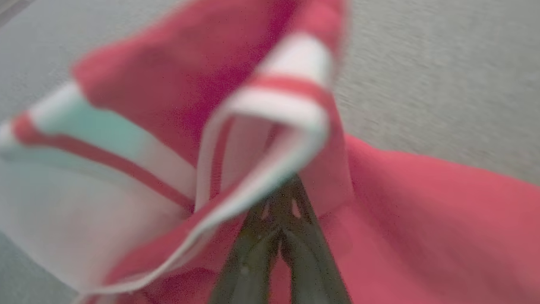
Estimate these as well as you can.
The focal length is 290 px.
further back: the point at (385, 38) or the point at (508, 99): the point at (385, 38)
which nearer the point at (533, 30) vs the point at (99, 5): the point at (533, 30)
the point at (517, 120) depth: 13.7 cm
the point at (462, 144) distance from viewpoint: 13.8 cm
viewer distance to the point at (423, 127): 14.8 cm
